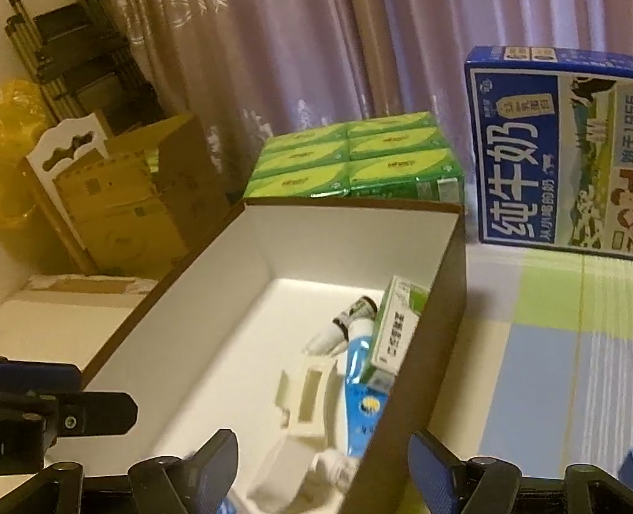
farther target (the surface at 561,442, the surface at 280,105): The surface at 280,105
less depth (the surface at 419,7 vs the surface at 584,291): The surface at 584,291
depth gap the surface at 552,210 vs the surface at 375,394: 0.086 meters
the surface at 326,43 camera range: 1.438 meters
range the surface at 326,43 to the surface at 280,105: 0.309 meters
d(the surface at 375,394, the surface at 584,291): 0.258 meters
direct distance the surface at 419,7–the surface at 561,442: 1.299 meters
